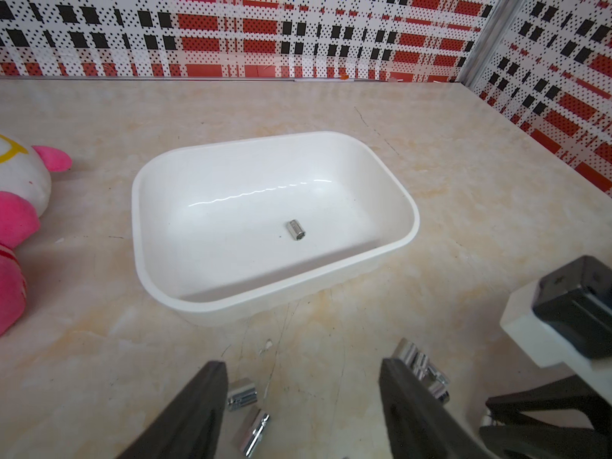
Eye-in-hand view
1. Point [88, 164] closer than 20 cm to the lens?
No
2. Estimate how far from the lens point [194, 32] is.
Roughly 47.7 cm
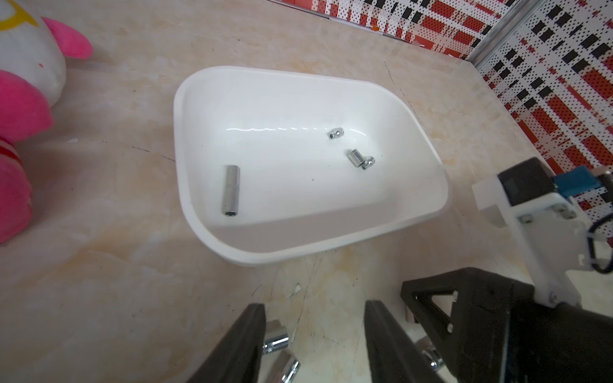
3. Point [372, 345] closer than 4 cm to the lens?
No
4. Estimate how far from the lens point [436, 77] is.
Roughly 50.3 cm
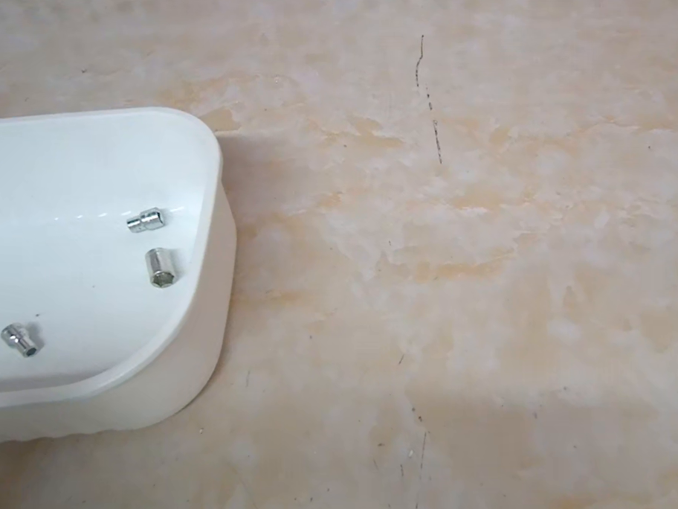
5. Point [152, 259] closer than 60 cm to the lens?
Yes
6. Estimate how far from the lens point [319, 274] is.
Roughly 30.6 cm
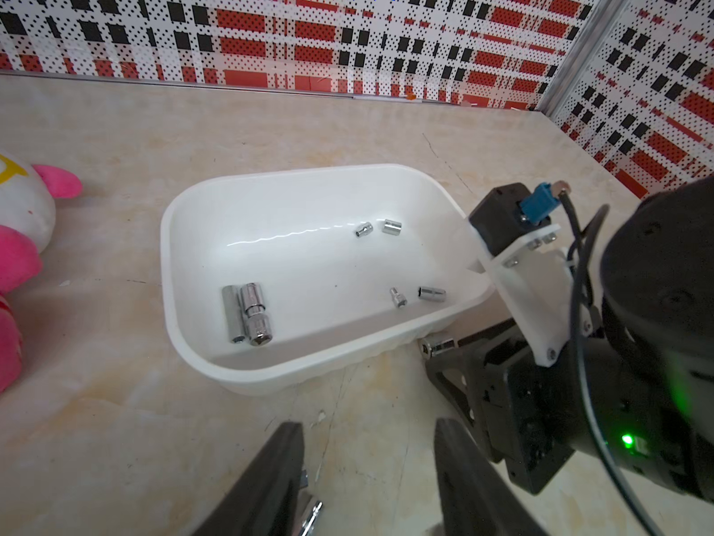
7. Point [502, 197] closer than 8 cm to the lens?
No
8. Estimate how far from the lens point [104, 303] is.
Roughly 23.8 cm
